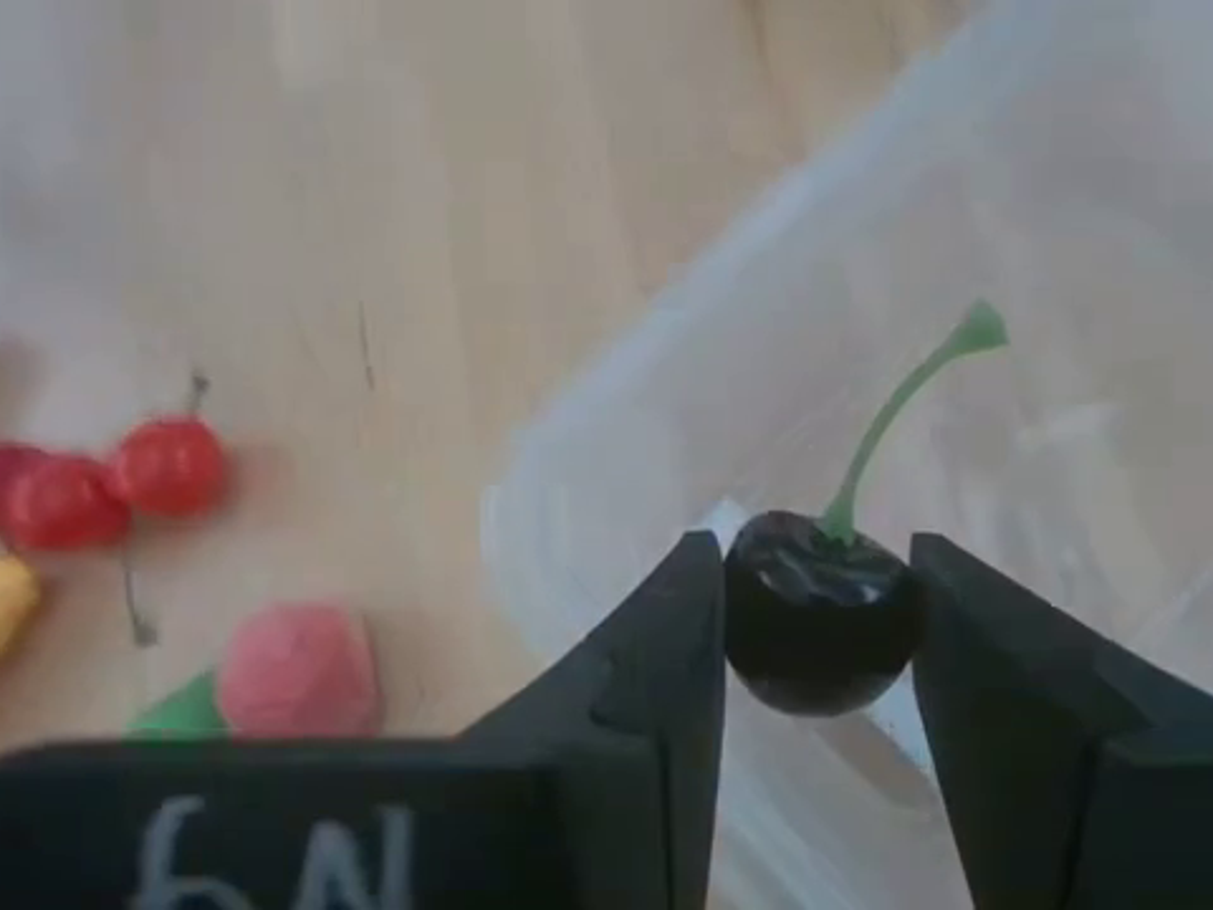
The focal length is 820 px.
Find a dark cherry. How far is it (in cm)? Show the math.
Position in the image: (825, 610)
Edge pixels: (825, 534), (825, 714)
Size in the image = 714 - 534 = 180 px
True size: about 2.2 cm
Distance from the camera = focal length * true size / size in the image = 820 * 2.2 / 180 = 10.0 cm
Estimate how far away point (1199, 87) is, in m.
0.205
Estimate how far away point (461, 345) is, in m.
0.212
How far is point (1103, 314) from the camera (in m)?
0.191
